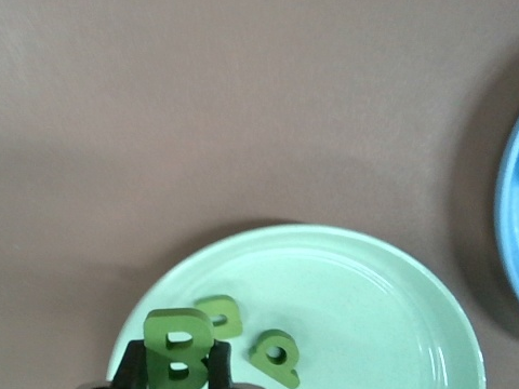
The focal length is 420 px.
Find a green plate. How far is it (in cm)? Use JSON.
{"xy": [386, 339], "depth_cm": 23.4}
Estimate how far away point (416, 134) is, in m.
0.220
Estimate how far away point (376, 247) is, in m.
0.208
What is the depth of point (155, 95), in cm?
21.8
